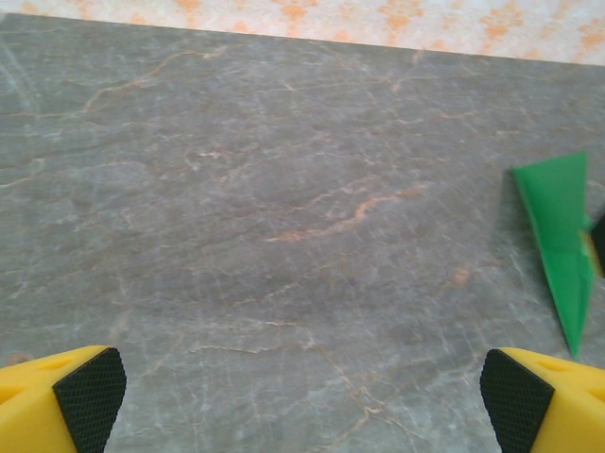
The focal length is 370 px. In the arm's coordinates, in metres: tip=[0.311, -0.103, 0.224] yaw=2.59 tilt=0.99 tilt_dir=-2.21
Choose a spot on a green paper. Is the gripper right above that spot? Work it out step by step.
Green paper: pixel (551, 184)
Where the gripper would land: (269, 417)
Offset right in the image ≈ 0.283 m
Offset up in the image ≈ 0.214 m
Image right, in the arm's axes = (cos(yaw), sin(yaw)) = (cos(2.59), sin(2.59)) = (-0.852, 0.524)
Image up, in the arm's axes = (-sin(yaw), cos(yaw)) = (-0.524, -0.852)
Move = offset right * image right + offset up * image up = 0.283 * (-0.852, 0.524) + 0.214 * (-0.524, -0.852) = (-0.353, -0.034) m
Target = tip + move = (0.311, -0.103) + (-0.353, -0.034) = (-0.042, -0.137) m
Length of the move = sqrt((-0.353)^2 + (-0.034)^2) = 0.355 m
Lined up (within 0.02 m)? 0.355 >= 0.02, so no
